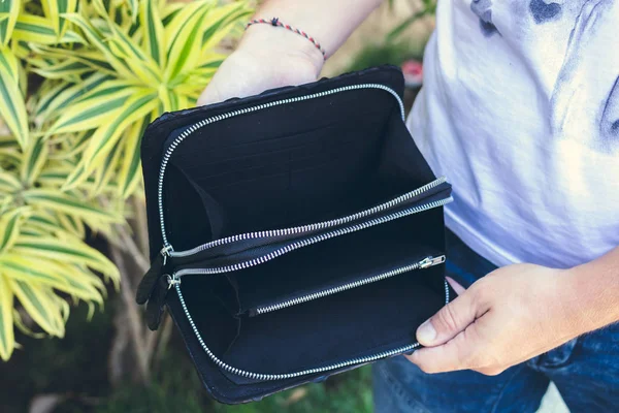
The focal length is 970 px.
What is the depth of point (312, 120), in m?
0.678
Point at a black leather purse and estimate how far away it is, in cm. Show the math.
Pixel: (292, 233)
Endpoints: (202, 379), (394, 69)
Apparent size = sqrt((394 - 202)^2 + (379 - 69)^2) = 365 px
Real size ≈ 25.8 cm
Distance from the camera = focal length * real size / apparent size = 970 * 25.8 / 365 = 68.6 cm
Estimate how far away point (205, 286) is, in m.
0.695
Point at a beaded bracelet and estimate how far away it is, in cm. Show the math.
Pixel: (291, 29)
Endpoints: (251, 20), (326, 53)
Apparent size = sqrt((326 - 251)^2 + (53 - 20)^2) = 82 px
Real size ≈ 6.2 cm
Distance from the camera = focal length * real size / apparent size = 970 * 6.2 / 82 = 73.3 cm
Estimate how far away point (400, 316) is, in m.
0.709
